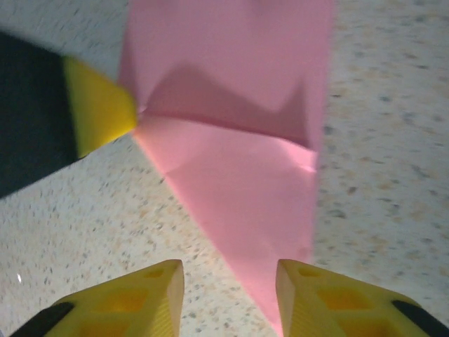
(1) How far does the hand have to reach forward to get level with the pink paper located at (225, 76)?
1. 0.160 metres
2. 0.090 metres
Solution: 2
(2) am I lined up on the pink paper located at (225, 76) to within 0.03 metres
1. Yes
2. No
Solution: 2
